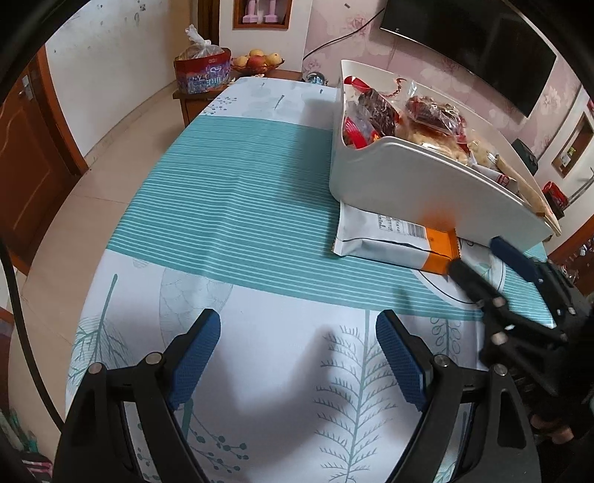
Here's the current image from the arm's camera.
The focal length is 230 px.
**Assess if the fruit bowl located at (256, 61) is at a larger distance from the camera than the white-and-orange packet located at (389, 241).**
yes

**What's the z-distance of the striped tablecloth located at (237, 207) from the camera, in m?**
0.190 metres

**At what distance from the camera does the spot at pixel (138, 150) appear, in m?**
1.165 metres

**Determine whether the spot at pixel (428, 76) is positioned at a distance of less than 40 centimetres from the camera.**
no

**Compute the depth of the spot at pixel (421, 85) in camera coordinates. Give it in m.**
0.243 metres

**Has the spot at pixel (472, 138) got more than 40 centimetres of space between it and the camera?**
no

